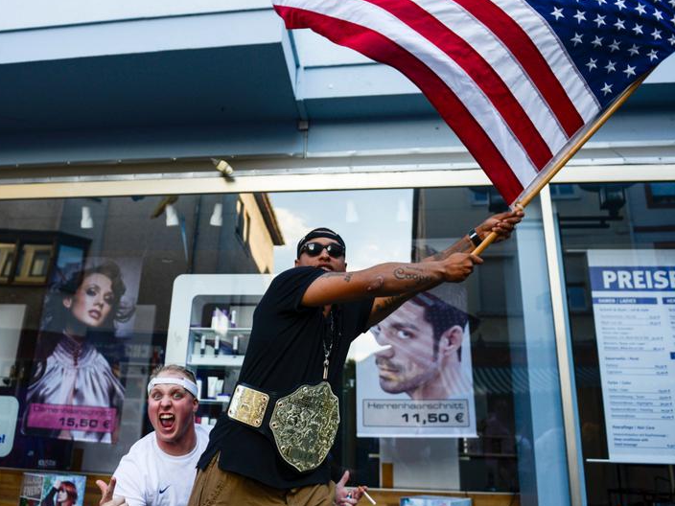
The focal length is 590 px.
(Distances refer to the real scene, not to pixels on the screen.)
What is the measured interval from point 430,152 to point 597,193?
1.32 metres

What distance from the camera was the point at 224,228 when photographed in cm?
509

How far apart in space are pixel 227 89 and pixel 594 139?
2822 mm

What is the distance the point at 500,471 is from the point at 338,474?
1.31 meters

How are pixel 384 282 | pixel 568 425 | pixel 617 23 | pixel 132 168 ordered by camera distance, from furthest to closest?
pixel 132 168 > pixel 568 425 > pixel 617 23 > pixel 384 282

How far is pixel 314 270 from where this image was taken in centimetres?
240

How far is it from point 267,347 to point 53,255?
4370mm

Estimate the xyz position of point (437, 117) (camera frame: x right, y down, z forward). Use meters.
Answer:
(0.80, -1.09, 4.82)

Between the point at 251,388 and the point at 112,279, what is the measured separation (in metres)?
4.01

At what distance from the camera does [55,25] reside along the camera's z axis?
4.20 m

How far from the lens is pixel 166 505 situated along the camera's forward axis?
2849 millimetres

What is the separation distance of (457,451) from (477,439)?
0.63 ft

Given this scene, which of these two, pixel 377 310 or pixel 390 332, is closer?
pixel 377 310

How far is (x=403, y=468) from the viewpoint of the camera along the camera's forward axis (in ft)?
16.0

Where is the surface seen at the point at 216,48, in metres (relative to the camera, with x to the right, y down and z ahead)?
(-0.84, -1.41, 4.02)

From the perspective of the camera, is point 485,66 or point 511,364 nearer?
point 485,66

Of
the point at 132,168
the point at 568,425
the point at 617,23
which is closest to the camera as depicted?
the point at 617,23

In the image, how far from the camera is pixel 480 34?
276 cm

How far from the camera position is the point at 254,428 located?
2250mm

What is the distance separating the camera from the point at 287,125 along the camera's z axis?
4905 mm

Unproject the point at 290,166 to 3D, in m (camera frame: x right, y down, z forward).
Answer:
(-0.38, -0.71, 4.82)

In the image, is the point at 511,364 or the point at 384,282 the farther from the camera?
the point at 511,364

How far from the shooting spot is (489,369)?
4.92 m
